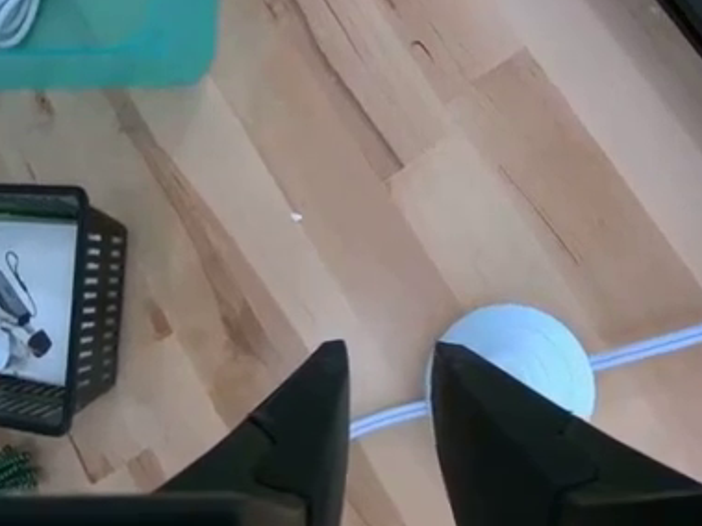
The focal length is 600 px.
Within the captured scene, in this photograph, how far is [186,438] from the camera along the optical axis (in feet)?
1.006

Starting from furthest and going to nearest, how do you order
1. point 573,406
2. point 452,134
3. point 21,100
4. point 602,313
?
1. point 21,100
2. point 452,134
3. point 602,313
4. point 573,406

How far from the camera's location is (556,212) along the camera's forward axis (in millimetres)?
265

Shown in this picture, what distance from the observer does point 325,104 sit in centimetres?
29.5

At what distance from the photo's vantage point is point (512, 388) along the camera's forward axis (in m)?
0.085

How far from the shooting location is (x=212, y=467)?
0.205ft

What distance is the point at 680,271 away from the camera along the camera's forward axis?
0.251 m

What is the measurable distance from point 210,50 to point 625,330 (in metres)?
0.237

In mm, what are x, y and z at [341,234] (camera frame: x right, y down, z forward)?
(-5, -14, 290)

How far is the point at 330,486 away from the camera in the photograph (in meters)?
0.071

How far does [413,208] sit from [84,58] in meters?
0.162

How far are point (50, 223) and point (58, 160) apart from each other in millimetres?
41

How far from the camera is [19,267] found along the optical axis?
317mm

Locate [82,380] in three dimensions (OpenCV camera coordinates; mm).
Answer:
(-124, 54, 275)

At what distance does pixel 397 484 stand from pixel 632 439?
10.4 centimetres

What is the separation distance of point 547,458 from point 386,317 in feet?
0.713

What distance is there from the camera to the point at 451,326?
0.268 m

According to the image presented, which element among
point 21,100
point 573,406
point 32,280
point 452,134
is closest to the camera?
point 573,406

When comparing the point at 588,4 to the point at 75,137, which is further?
the point at 75,137

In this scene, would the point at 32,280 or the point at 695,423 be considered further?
the point at 32,280

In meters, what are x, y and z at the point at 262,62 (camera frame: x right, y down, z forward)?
(-0.045, -0.101, 0.305)

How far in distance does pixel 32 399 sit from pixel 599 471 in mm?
299

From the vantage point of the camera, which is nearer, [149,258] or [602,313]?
[602,313]
